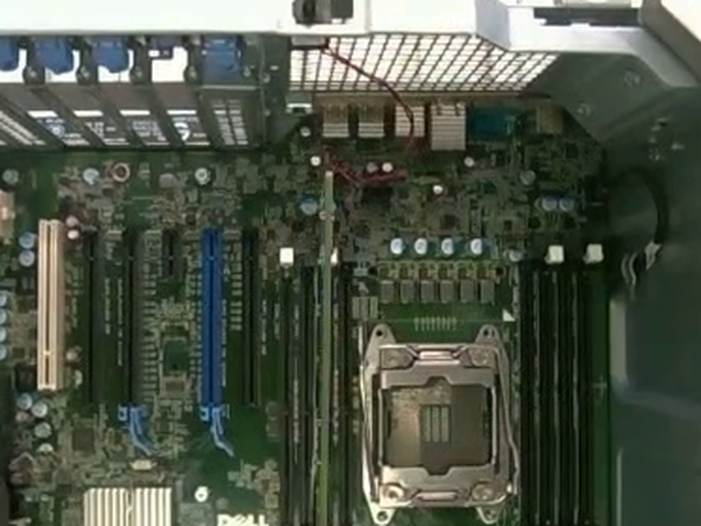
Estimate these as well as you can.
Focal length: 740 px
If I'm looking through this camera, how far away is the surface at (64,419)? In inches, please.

14.5 in

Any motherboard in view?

Yep

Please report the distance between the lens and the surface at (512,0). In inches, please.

16.9 in

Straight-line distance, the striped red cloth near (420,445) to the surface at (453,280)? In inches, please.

No striped red cloth in view

